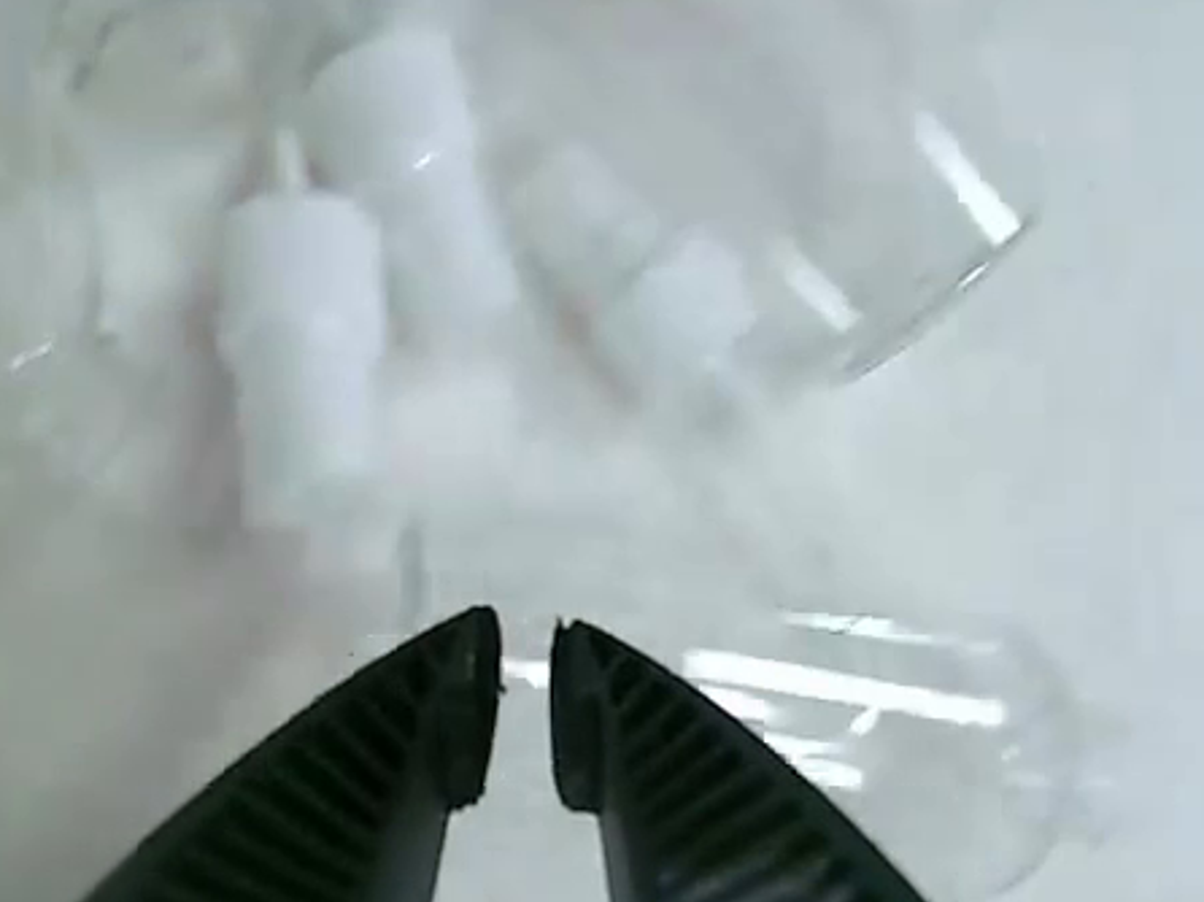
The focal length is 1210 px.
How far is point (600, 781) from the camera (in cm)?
12.0
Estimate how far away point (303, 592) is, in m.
0.178
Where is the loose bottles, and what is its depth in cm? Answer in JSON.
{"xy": [894, 744], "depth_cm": 20.7}
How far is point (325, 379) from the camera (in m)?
0.172
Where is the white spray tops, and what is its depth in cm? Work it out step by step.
Pixel: (303, 352)
Edge pixels: (222, 356), (384, 356)
Apparent span = 384 - 222 = 162 px
True span ~ 2.3 cm
Distance = focal length * true span / apparent span = 1210 * 2.3 / 162 = 17.2 cm
